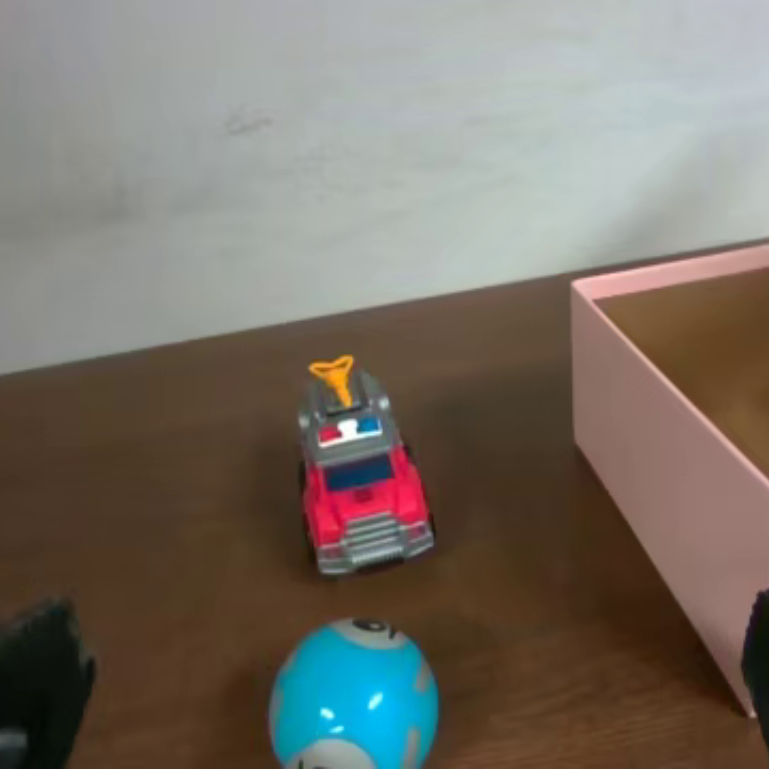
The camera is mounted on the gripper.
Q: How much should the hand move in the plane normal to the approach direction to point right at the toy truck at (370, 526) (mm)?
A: left 24; down 130
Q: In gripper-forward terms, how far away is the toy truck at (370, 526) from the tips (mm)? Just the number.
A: 193
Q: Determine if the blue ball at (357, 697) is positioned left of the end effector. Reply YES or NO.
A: YES
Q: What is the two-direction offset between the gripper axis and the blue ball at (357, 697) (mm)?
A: left 20; down 119
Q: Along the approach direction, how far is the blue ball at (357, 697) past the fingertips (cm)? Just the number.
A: 8.8
